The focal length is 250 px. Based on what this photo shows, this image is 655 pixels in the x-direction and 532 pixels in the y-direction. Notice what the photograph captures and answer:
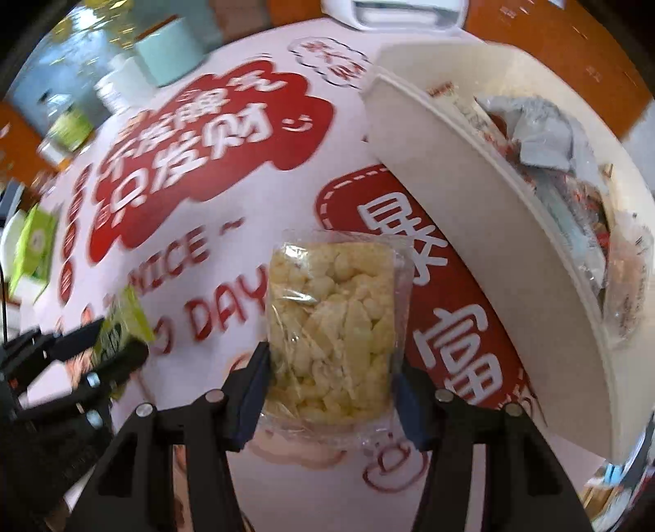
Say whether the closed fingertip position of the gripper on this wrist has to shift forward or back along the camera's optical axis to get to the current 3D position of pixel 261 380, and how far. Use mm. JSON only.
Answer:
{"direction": "back", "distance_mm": 37}

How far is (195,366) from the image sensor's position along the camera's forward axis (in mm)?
151

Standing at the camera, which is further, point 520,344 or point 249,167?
point 249,167

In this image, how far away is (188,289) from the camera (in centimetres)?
16.6

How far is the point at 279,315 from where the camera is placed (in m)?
0.106

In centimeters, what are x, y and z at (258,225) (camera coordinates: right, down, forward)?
(-5.1, -4.1, 17.4)

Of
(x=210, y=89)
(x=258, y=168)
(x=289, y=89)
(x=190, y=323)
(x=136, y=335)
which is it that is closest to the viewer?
(x=136, y=335)

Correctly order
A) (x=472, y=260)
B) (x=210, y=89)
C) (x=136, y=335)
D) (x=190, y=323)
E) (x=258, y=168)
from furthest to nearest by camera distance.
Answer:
(x=210, y=89), (x=258, y=168), (x=190, y=323), (x=472, y=260), (x=136, y=335)

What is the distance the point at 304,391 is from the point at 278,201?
13.6 cm

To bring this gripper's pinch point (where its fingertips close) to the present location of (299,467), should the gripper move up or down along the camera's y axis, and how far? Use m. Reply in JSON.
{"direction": "down", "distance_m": 0.084}

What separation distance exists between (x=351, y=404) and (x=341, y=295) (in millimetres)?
45

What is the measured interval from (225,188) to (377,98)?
0.137 meters

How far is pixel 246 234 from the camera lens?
17.3 cm

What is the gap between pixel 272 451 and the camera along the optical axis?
0.133m

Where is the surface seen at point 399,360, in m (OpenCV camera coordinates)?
(0.030, 0.033, 0.098)

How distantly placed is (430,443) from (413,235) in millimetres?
133

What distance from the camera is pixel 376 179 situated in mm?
176

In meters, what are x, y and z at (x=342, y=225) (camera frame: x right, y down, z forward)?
(0.010, -0.038, 0.168)

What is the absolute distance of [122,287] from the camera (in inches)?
6.82

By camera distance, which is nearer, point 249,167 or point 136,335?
point 136,335

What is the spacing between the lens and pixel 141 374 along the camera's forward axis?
0.498 feet

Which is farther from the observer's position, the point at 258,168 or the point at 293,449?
the point at 258,168

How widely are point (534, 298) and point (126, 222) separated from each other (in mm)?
335

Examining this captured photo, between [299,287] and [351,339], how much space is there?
3.1 centimetres

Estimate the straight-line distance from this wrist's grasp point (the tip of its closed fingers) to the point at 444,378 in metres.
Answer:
0.076

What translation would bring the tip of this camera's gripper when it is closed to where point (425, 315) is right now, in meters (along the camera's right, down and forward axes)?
(0.060, -0.015, 0.019)

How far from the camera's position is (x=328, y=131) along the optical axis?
0.194 metres
